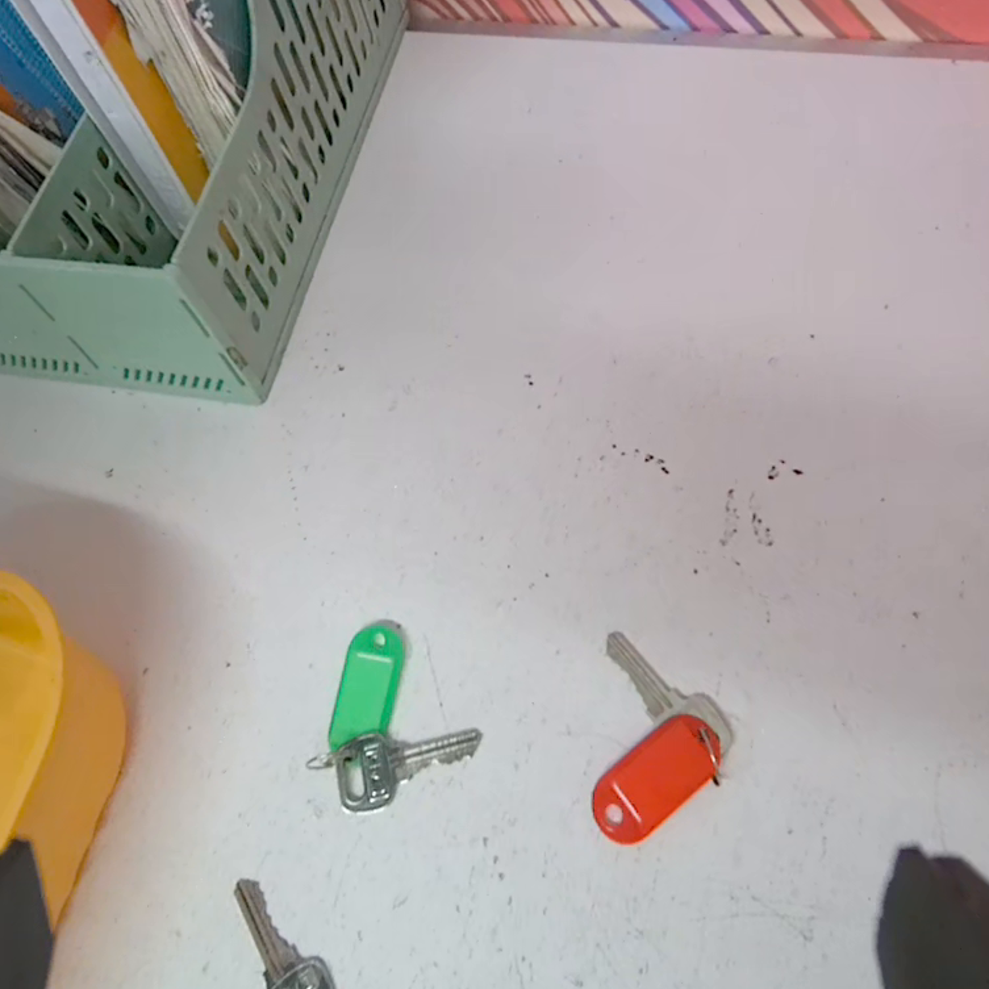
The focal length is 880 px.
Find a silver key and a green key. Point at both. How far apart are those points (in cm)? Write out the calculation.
Silver key: pixel (374, 760), depth ≈ 32.1 cm
Green key: pixel (374, 667), depth ≈ 33.8 cm
Gap across the image ≈ 2.7 cm
Depth gap = 33.8 - 32.1 = 1.7 cm
Straight-line distance = √(gap across the image² + depth gap²) = √(2.7² + 1.7²) = 3.2 cm
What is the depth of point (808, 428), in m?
0.353
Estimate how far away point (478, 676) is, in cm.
33.2
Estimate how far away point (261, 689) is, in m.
0.347
